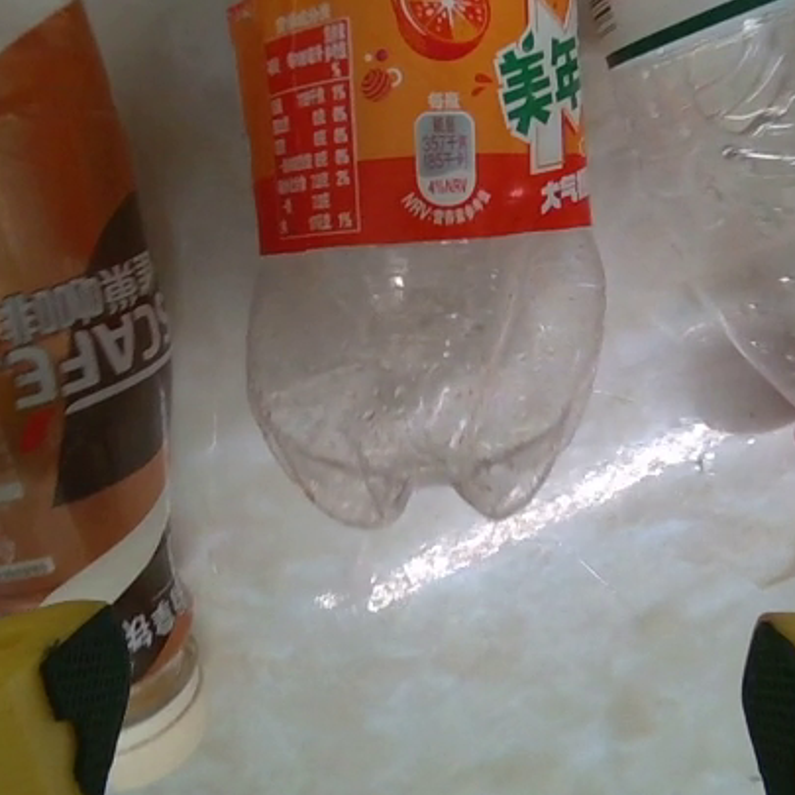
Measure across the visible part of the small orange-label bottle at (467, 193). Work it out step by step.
True span ≈ 5.4 cm
Edges: (256, 209), (587, 185)
Span in pixels = √((587 - 256)² + (209 - 185)²) = 332 px
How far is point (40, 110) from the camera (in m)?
0.115
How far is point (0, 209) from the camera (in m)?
0.111
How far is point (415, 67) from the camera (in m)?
0.106
